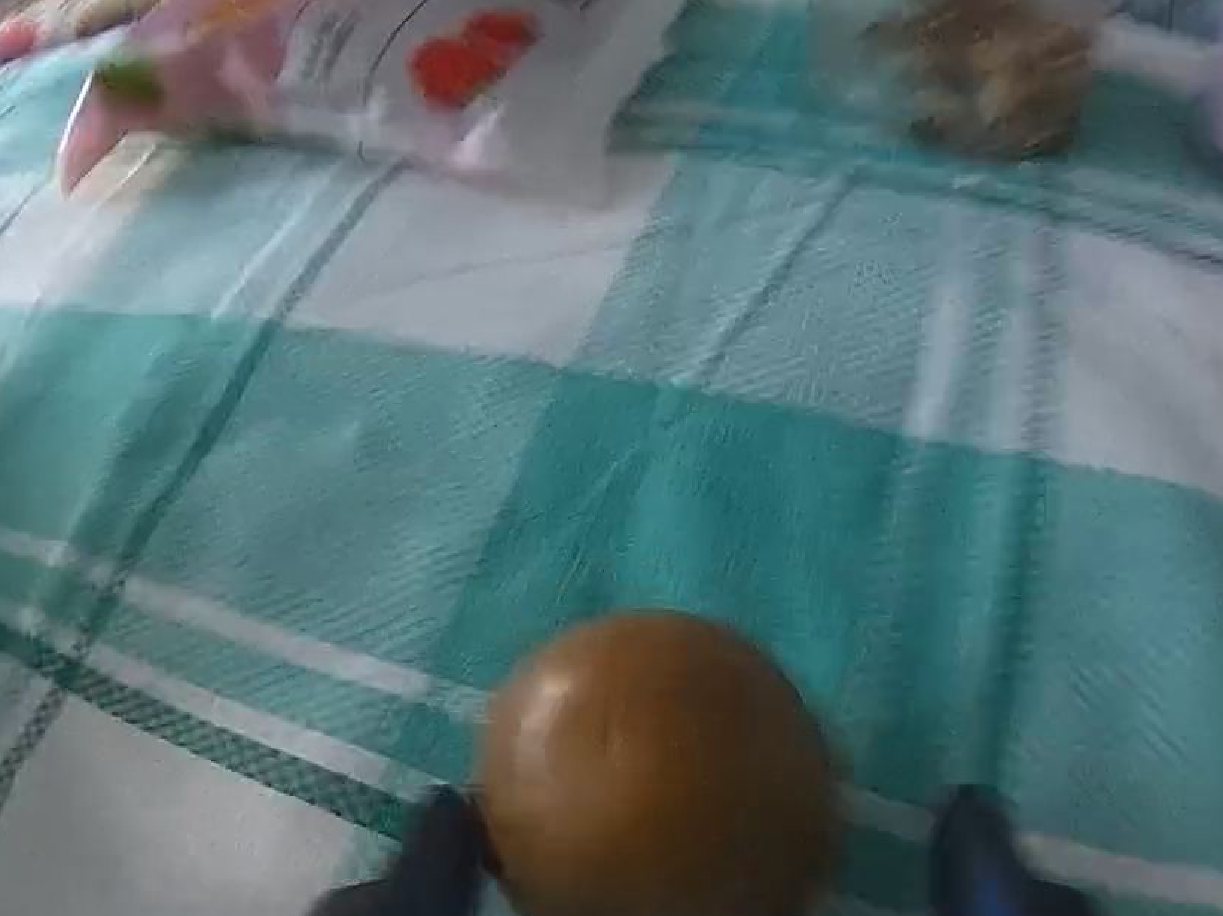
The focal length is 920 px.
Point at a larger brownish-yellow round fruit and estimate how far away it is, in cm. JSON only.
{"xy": [658, 797], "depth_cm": 9.3}
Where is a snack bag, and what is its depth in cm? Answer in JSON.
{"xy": [493, 52], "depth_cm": 21.0}
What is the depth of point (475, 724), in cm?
14.3
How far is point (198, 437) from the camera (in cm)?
18.2
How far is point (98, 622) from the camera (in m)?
0.159
